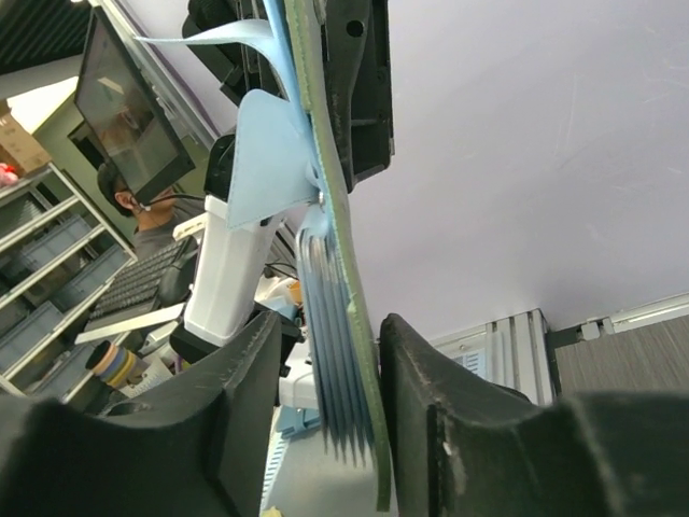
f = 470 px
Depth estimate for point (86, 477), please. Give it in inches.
About 1.6 inches
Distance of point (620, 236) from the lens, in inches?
About 25.6 inches
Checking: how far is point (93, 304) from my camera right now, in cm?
About 365.8 centimeters
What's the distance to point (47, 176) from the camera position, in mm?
About 3834 millimeters
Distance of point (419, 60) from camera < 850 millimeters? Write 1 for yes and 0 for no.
1
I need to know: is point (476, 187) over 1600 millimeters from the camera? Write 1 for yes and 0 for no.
0
